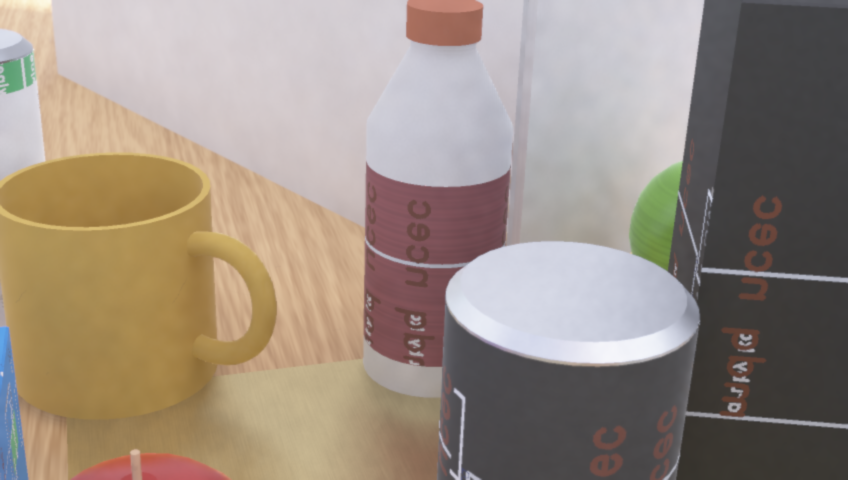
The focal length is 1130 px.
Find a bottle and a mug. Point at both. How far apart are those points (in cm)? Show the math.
Bottle: pixel (430, 191), depth ≈ 44.2 cm
Mug: pixel (119, 284), depth ≈ 43.4 cm
Difference across the image ≈ 12.5 cm
Depth difference = 44.2 - 43.4 = 0.8 cm
Total distance = sqrt(difference across the image^2 + depth difference^2) = sqrt(12.5^2 + 0.8^2) = 12.5 cm
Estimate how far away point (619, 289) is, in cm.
33.1
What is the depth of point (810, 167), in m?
0.336
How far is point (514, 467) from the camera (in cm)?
31.7
